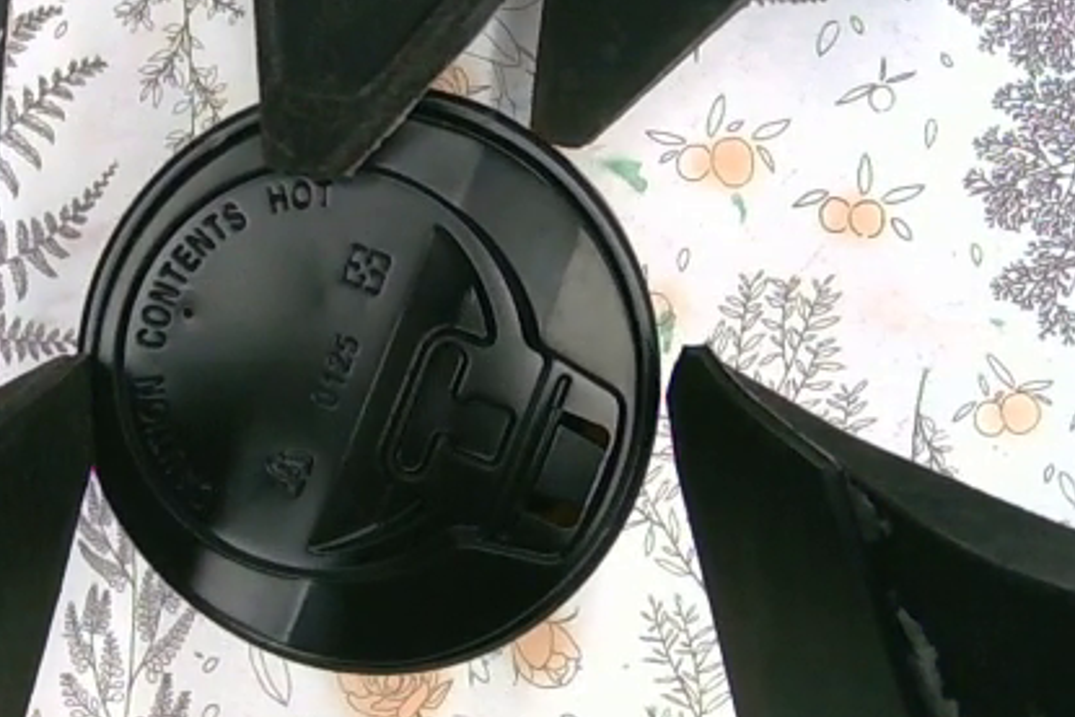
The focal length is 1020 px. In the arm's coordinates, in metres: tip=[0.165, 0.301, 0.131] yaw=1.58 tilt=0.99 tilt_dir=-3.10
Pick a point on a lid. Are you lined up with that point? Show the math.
Lid: at (382, 379)
Where the gripper would land if lowered straight down: (382, 380)
Gap right in the picture ≈ 0.001 m
Gap up in the picture ≈ 0.001 m
Picture right, in the arm's axes = (cos(yaw), sin(yaw)) = (cos(1.58), sin(1.58)) = (-0.009, 1.000)
Picture up, in the arm's axes = (-sin(yaw), cos(yaw)) = (-1.000, -0.009)
Move = gap right · picture right + gap up · picture up = 0.001 · (-0.009, 1.000) + 0.001 · (-1.000, -0.009) = (-0.001, 0.001) m
New position = tip + move = (0.165, 0.301) + (-0.001, 0.001) = (0.164, 0.302) m
Distance to move = √((-0.001)² + 0.001²) = 0.001 m
Lined up (within 0.02 m)? 0.001 < 0.02, so yes
